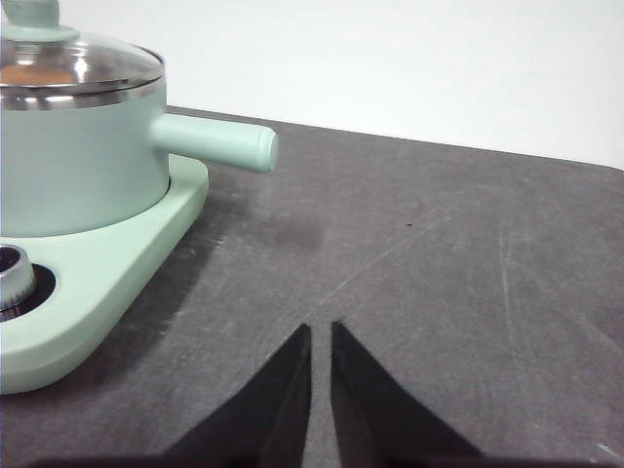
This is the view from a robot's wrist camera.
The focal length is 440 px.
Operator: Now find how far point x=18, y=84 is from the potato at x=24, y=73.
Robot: approx. 0.4 inches
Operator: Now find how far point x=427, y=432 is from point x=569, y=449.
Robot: approx. 9.4 inches
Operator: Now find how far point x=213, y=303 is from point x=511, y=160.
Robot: approx. 21.7 inches
